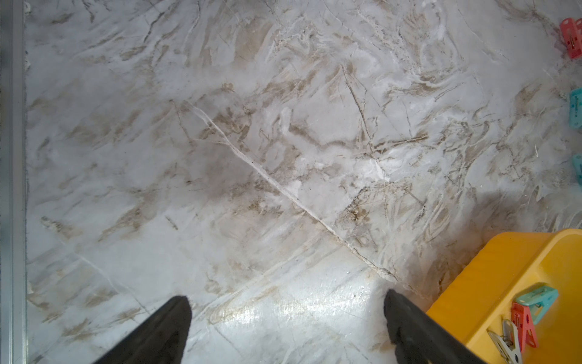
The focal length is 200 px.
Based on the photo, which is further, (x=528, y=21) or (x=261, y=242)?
(x=528, y=21)

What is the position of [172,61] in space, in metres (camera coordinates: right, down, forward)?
(-0.121, -0.126, 0.214)

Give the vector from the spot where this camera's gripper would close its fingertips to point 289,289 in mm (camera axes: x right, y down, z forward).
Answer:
(2, 50, 127)

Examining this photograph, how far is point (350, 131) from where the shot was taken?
0.799ft

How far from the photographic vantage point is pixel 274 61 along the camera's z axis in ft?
0.762

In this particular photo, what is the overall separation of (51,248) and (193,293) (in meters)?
0.134

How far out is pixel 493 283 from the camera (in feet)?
0.698

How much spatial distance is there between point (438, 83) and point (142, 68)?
1.155ft

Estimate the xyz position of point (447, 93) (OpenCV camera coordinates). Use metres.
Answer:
(0.211, -0.119, 0.270)

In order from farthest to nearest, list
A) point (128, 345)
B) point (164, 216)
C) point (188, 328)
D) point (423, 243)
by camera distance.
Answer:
point (423, 243)
point (164, 216)
point (188, 328)
point (128, 345)

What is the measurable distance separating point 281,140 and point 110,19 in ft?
0.672

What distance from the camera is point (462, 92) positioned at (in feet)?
0.900

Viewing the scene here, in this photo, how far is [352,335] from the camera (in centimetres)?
23.1

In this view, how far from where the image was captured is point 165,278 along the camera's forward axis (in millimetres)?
203

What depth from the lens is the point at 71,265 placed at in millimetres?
191

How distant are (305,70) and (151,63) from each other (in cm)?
16.4

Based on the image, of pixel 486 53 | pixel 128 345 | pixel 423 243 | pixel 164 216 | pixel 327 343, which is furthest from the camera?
pixel 486 53

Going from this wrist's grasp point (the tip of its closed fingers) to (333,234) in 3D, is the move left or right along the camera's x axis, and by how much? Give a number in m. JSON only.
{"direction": "right", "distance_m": 0.052}

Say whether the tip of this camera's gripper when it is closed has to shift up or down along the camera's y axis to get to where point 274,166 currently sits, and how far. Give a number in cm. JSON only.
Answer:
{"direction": "up", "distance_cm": 7.4}

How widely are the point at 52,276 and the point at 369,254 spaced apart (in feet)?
1.043

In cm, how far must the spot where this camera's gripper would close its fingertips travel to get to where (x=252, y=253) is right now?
12.9

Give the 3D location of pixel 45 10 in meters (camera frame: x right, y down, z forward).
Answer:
(-0.233, -0.162, 0.198)

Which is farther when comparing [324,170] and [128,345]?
[324,170]

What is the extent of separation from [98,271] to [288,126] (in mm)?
231

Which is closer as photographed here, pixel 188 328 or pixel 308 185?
pixel 188 328

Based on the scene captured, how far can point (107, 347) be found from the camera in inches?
7.57

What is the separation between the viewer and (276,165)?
227 mm
